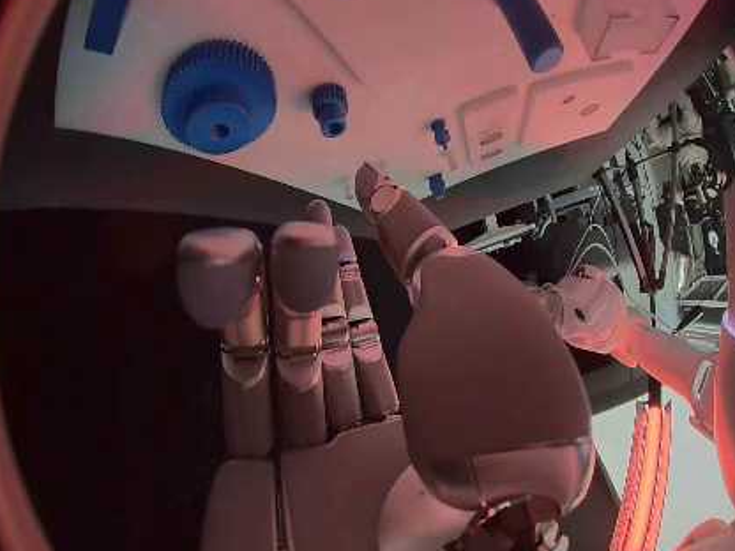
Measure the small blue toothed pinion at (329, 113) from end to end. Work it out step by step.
Real size ≈ 2.5 cm
Edge pixels: (329, 85), (329, 136)
Apparent size = 136 − 85 = 51 px
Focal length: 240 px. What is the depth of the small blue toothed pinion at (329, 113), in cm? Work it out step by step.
Depth = focal length × real size / apparent size = 240 × 2.5 / 51 = 11.8 cm
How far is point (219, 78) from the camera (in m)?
0.072
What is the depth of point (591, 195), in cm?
103.9
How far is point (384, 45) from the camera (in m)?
0.101
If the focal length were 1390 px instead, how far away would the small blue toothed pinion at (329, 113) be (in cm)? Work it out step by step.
Depth = focal length × real size / apparent size = 1390 × 2.5 / 51 = 68.1 cm
